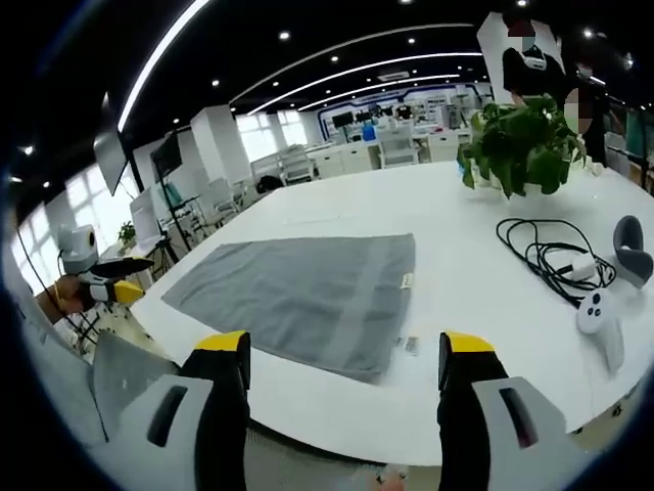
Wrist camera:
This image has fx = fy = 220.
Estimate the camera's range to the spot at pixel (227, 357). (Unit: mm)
72
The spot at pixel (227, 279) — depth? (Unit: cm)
52.2
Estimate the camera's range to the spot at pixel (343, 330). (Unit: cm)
30.2
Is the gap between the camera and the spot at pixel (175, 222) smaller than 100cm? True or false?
False.
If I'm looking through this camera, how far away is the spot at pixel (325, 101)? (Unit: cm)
587.8
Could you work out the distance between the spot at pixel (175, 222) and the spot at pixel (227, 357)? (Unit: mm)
2256
